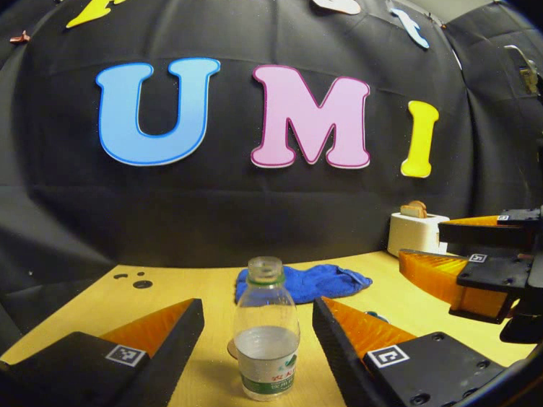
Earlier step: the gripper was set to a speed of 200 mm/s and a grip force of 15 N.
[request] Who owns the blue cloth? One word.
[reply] Unknown
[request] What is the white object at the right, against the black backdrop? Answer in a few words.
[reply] A toaster with bread in it
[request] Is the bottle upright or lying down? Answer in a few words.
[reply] Standing upright
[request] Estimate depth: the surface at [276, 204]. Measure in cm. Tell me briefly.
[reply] Depth: 60.5 centimeters.
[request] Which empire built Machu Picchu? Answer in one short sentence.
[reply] The Inca Empire built Machu Picchu.
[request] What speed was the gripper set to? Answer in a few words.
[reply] 200 mm/s
